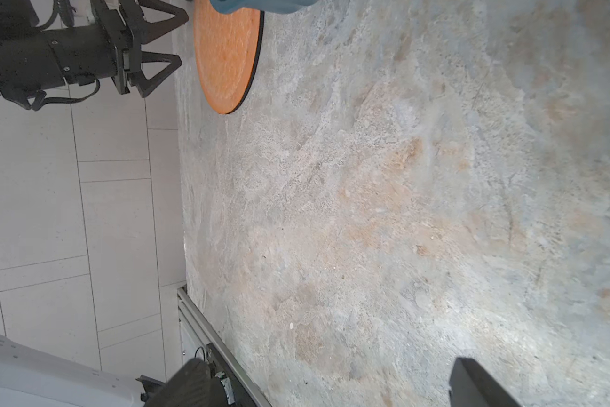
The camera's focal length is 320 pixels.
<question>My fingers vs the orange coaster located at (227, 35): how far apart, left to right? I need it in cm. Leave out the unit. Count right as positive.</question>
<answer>-13.4</answer>
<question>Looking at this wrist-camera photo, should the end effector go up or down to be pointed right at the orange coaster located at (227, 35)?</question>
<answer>up</answer>
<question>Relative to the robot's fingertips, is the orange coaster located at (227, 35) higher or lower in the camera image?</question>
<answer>Higher.</answer>
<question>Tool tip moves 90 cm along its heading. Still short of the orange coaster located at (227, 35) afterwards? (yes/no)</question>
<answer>No.</answer>
